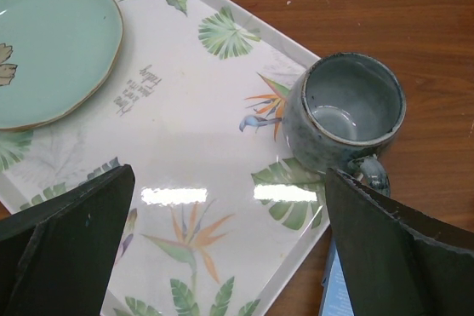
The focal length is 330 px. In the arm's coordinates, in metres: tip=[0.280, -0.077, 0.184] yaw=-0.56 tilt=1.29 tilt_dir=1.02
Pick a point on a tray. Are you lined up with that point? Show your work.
Tray: at (226, 220)
Going straight down, the gripper lands at: (244, 227)
Offset right in the picture ≈ -0.016 m
Offset up in the picture ≈ 0.007 m
Picture right, in the arm's axes = (cos(yaw), sin(yaw)) = (cos(-0.56), sin(-0.56)) = (0.847, -0.531)
Picture up, in the arm's axes = (-sin(yaw), cos(yaw)) = (0.531, 0.847)
Move = offset right · picture right + offset up · picture up = -0.016 · (0.847, -0.531) + 0.007 · (0.531, 0.847) = (-0.010, 0.014) m
Target = tip + move = (0.280, -0.077) + (-0.010, 0.014) = (0.270, -0.063) m
Distance to move = √((-0.010)² + 0.014²) = 0.017 m
Lined up (within 0.02 m)? 0.017 < 0.02, so yes
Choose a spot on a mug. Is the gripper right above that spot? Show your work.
Mug: at (344, 114)
Going straight down, the gripper lands at: (244, 227)
Offset right in the picture ≈ 0.099 m
Offset up in the picture ≈ 0.105 m
Picture right, in the arm's axes = (cos(yaw), sin(yaw)) = (cos(-0.56), sin(-0.56)) = (0.847, -0.531)
Picture up, in the arm's axes = (-sin(yaw), cos(yaw)) = (0.531, 0.847)
Move = offset right · picture right + offset up · picture up = 0.099 · (0.847, -0.531) + 0.105 · (0.531, 0.847) = (0.140, 0.036) m
Target = tip + move = (0.280, -0.077) + (0.140, 0.036) = (0.420, -0.041) m
Distance to move = √(0.140² + 0.036²) = 0.145 m
Lined up (within 0.02 m)? 0.145 ≥ 0.02, so no
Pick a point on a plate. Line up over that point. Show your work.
Plate: at (45, 39)
Going straight down, the gripper lands at: (244, 227)
Offset right in the picture ≈ -0.226 m
Offset up in the picture ≈ 0.206 m
Picture right, in the arm's axes = (cos(yaw), sin(yaw)) = (cos(-0.56), sin(-0.56)) = (0.847, -0.531)
Picture up, in the arm's axes = (-sin(yaw), cos(yaw)) = (0.531, 0.847)
Move = offset right · picture right + offset up · picture up = -0.226 · (0.847, -0.531) + 0.206 · (0.531, 0.847) = (-0.082, 0.294) m
Target = tip + move = (0.280, -0.077) + (-0.082, 0.294) = (0.198, 0.217) m
Distance to move = √((-0.082)² + 0.294²) = 0.305 m
Already lined up (within 0.02 m)? 0.305 ≥ 0.02, so no
